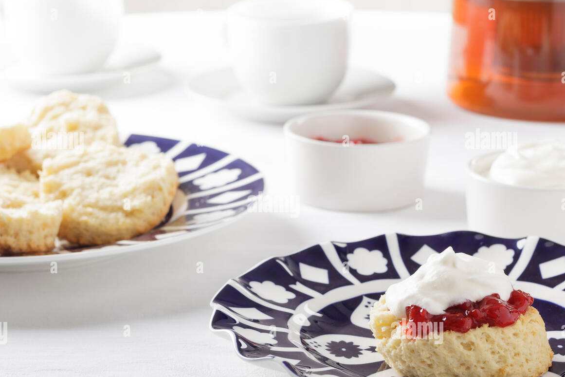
I'd like the real length of the red jam near 472,313, please. Use meters. Answer in a sentence.
End to end, the red jam near 472,313 spans about 0.047 m.
How long is the whipped cream near 448,283 physically? Use meters. Answer in a sentence.
The longest visible dimension of the whipped cream near 448,283 is 0.046 m.
Is the scone near 461,326 or is the white saucer near 256,111 the farther one from the camera? Answer in a sentence.
Between the scone near 461,326 and the white saucer near 256,111, the more distant from the lens is the white saucer.
The small white bowl of jam near 357,159 less wide than 0.04 m? Return a boolean.
False
